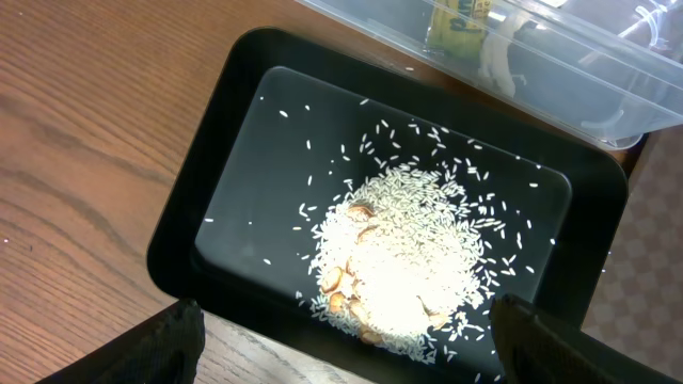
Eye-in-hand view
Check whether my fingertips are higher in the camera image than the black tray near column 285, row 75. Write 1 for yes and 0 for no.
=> 0
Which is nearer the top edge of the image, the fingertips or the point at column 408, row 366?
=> the fingertips
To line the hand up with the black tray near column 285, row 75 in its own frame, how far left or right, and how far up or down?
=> 4.4 centimeters left; 3.6 centimeters up
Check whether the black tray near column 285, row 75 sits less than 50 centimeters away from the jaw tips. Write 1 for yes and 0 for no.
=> 1
